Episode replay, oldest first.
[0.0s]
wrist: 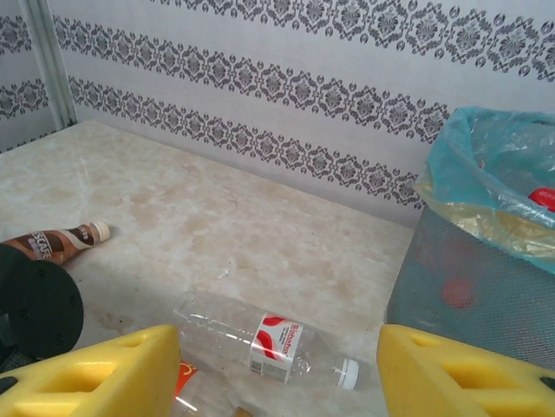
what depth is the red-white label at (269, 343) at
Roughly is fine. The depth is 377 millimetres.
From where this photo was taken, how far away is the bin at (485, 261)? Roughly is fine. The depth is 277 millimetres.
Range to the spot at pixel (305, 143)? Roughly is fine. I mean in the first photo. Maybe 689 millimetres.
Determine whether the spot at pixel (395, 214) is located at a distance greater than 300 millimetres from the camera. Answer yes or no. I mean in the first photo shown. Yes.
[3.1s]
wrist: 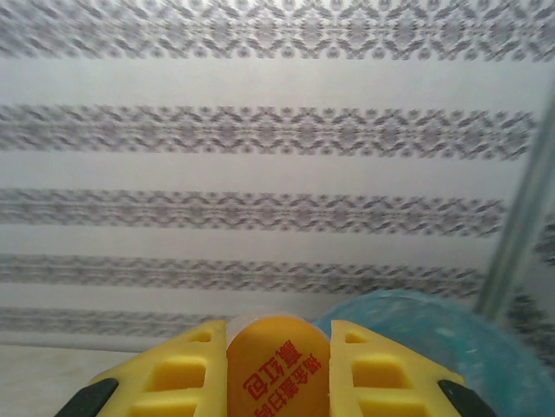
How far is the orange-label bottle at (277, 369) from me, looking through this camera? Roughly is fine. It's about 83 millimetres away.
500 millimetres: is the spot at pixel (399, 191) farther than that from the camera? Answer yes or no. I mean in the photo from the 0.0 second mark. Yes.
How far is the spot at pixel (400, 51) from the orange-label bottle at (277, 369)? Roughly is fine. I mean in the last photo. The distance is about 465 millimetres.
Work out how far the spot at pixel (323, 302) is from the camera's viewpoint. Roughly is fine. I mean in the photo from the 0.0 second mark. It's 507 millimetres away.
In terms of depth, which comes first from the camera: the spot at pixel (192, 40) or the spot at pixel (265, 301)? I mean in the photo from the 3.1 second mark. The nearer one is the spot at pixel (192, 40).
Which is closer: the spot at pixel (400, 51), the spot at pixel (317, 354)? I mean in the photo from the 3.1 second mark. The spot at pixel (317, 354) is in front.
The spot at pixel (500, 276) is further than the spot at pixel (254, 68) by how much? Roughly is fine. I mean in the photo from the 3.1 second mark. Something like 110 millimetres.
